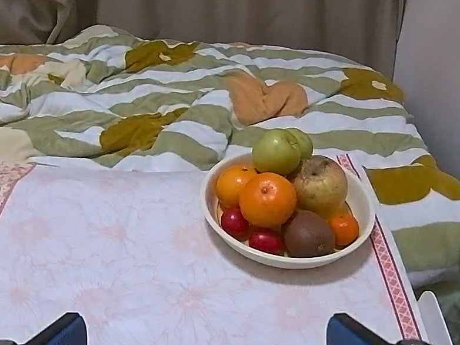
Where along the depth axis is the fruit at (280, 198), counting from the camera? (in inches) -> approx. 17.3 inches
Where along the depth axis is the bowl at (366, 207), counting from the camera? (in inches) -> approx. 19.4 inches
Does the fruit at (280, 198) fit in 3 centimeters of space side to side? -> no
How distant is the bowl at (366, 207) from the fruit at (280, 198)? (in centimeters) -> approx. 12.6 centimeters
